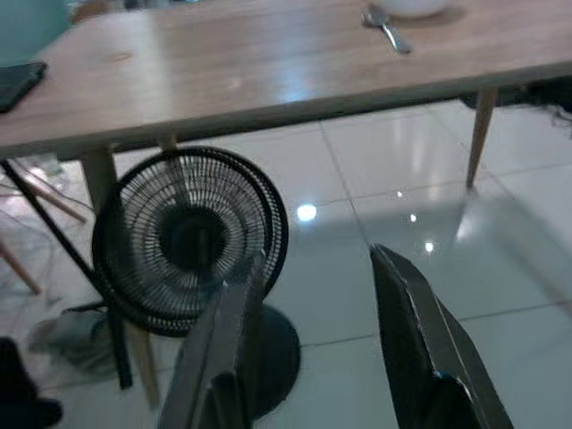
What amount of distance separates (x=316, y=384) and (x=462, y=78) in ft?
2.392

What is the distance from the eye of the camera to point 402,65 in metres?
0.416

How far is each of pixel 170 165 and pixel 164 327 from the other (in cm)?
25.2

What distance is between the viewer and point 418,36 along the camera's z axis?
1.596 ft

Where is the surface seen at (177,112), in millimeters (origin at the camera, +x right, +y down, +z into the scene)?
(-119, -108, 389)

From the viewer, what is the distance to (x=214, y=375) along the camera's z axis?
0.209 feet

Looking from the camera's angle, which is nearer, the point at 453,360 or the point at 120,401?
the point at 453,360

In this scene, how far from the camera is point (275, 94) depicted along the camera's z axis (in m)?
0.393

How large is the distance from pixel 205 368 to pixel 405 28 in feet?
1.871

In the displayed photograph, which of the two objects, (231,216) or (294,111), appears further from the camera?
(231,216)

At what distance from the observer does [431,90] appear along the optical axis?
373 millimetres

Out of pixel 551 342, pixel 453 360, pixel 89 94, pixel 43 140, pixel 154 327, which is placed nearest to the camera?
pixel 453 360

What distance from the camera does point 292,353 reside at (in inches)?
35.72

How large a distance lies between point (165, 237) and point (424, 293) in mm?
570

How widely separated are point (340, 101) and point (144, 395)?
0.843 m

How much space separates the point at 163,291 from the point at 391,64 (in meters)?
0.470

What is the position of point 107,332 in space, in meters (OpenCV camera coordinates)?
(-0.511, 0.338, 1.022)

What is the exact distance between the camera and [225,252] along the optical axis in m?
0.623

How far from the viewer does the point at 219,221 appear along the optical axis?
24.23 inches

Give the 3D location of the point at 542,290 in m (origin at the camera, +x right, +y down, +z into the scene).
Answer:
(0.677, 0.205, 0.966)

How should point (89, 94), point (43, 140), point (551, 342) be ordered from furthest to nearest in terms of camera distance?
point (551, 342), point (89, 94), point (43, 140)

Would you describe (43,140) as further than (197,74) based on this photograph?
No

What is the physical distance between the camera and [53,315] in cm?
111.8
